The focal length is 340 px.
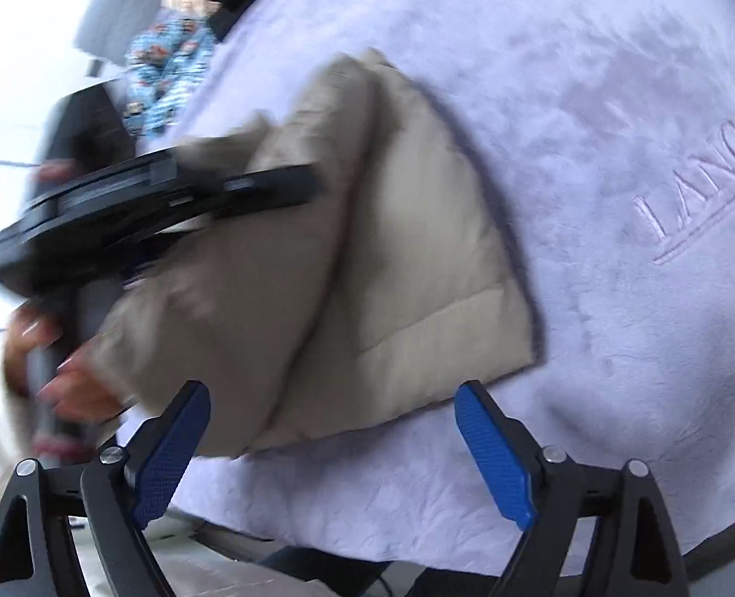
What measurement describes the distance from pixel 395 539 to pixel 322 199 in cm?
21.9

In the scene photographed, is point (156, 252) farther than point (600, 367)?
Yes

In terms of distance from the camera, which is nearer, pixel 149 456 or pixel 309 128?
pixel 149 456

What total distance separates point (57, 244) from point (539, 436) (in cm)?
24.2

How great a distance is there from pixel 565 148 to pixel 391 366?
0.167 m

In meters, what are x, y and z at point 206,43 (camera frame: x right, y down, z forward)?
(-0.361, -0.606, 0.564)

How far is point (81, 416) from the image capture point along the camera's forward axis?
11.6cm

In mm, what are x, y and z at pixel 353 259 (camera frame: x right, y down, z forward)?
(-8, -23, 197)

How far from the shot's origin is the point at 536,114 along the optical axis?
17.8 centimetres

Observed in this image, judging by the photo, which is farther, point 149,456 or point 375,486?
point 375,486

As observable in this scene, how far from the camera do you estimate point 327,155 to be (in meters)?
0.169

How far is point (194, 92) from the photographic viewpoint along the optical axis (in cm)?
55.2

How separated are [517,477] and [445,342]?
101 millimetres

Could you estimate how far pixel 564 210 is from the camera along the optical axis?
16.6 centimetres

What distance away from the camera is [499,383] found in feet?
0.576

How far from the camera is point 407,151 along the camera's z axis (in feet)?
0.582

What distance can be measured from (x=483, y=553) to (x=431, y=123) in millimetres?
252

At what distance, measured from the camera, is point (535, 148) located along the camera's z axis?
180 millimetres

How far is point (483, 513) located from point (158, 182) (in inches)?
8.95

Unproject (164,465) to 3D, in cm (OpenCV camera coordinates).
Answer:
(-5.5, 4.7, 7.3)

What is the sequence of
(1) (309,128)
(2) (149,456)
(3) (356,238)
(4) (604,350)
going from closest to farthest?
(2) (149,456)
(4) (604,350)
(1) (309,128)
(3) (356,238)

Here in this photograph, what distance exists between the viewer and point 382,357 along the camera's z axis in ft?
0.622

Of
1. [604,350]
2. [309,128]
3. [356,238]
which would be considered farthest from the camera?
[356,238]
